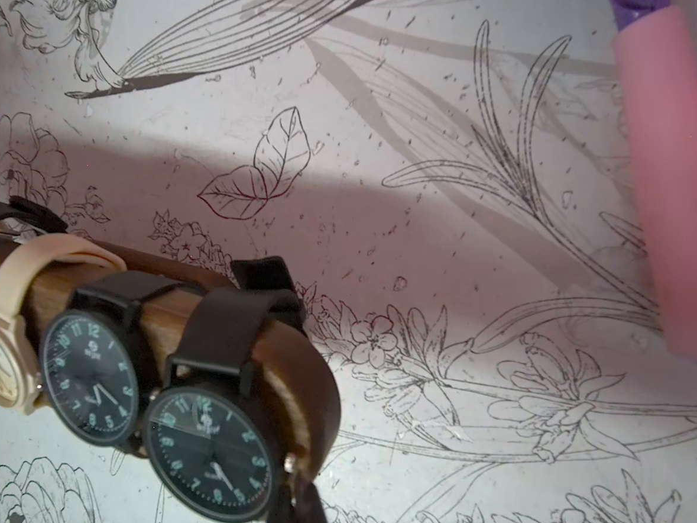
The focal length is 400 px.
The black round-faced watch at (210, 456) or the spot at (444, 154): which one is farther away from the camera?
the spot at (444, 154)
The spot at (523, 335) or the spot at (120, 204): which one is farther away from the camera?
the spot at (120, 204)
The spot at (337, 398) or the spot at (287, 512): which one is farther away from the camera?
the spot at (337, 398)
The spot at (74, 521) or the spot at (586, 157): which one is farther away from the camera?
the spot at (74, 521)
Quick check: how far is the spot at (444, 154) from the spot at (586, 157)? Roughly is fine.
about 2 inches
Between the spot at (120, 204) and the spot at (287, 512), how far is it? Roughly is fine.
about 8 inches
